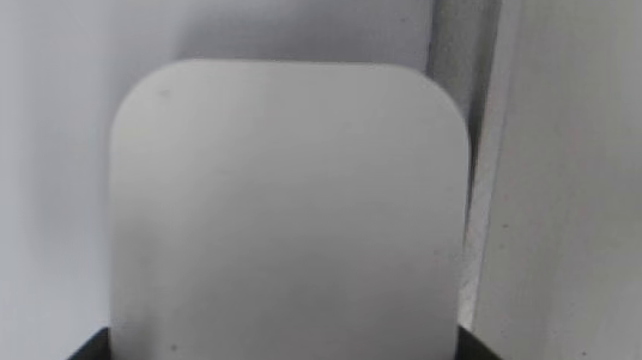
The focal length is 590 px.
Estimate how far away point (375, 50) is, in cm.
13.3
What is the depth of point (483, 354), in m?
0.103
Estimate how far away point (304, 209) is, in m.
0.097
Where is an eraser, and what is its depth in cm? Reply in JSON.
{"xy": [288, 251], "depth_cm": 9.8}
